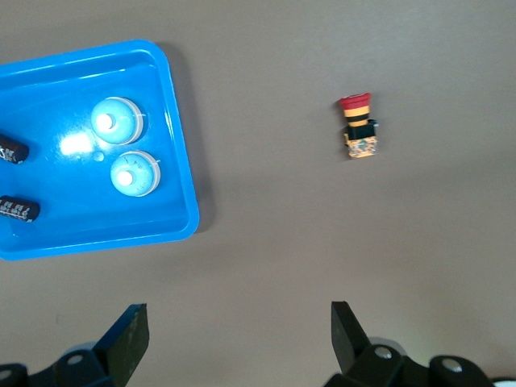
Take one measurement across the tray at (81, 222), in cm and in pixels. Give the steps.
Real size ≈ 26.4 cm
Opposite edges: (76, 50), (101, 249)
Apparent size = √((101 - 76)² + (249 - 50)²) = 201 px
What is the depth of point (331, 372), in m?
0.512
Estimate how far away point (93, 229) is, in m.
0.475
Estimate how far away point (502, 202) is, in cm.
42.5
